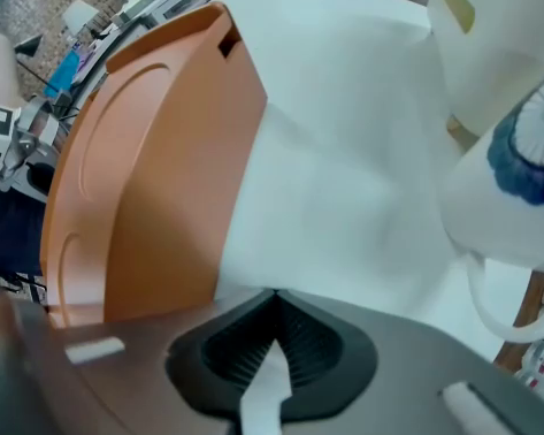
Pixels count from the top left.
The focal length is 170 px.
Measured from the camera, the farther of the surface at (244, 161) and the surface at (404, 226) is the surface at (244, 161).
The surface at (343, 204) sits 10.2cm from the camera.
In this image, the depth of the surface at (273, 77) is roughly 12.6cm.
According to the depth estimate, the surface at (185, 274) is 8.5cm from the camera.
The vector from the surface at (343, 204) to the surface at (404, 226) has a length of 4.1cm.
